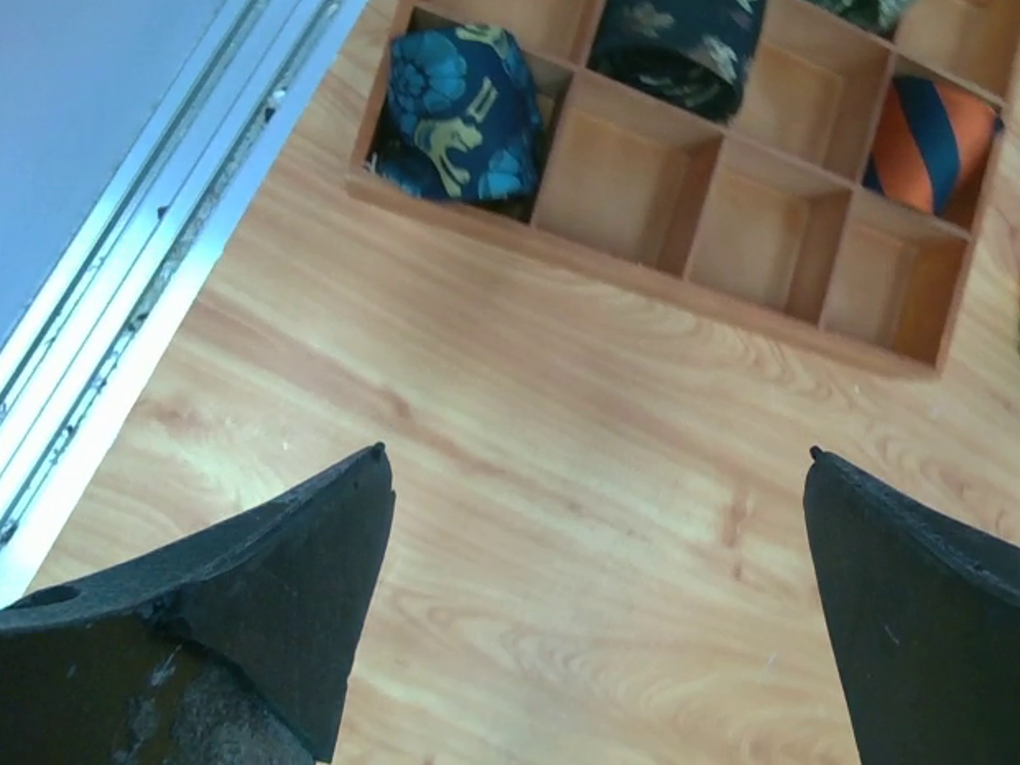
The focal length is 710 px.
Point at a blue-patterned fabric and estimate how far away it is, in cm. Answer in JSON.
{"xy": [463, 111], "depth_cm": 30.1}
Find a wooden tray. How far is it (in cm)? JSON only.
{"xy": [803, 231], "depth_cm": 43.1}
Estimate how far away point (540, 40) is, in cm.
38.7
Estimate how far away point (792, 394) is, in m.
0.445
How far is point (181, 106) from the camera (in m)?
0.374
